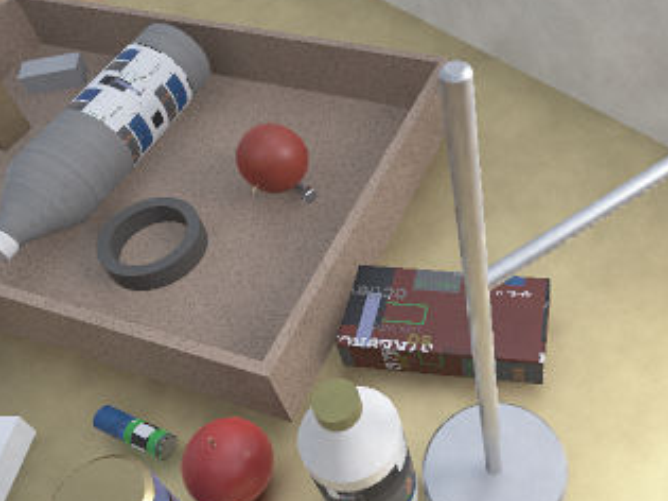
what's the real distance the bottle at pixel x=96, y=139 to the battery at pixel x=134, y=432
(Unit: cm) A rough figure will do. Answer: About 31 cm.
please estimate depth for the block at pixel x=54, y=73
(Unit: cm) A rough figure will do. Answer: About 98 cm.
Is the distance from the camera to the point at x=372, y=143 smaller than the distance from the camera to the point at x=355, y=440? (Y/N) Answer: N.
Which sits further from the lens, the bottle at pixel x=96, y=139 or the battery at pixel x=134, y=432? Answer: The bottle.
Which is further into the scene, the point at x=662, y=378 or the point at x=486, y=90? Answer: The point at x=486, y=90.
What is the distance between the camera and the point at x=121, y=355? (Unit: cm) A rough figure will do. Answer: About 68 cm.
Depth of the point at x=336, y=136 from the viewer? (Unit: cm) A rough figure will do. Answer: About 85 cm.
